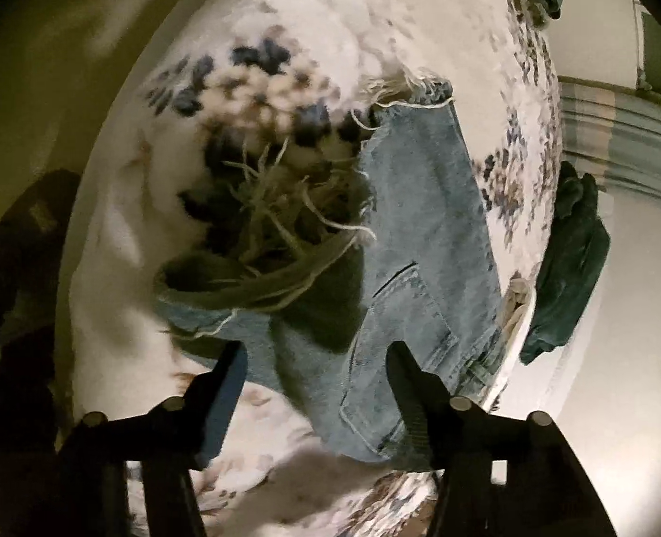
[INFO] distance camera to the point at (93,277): 111 mm
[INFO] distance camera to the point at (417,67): 203 mm
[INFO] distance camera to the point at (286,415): 209 mm
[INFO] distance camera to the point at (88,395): 111 mm
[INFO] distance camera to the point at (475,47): 268 mm
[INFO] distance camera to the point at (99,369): 114 mm
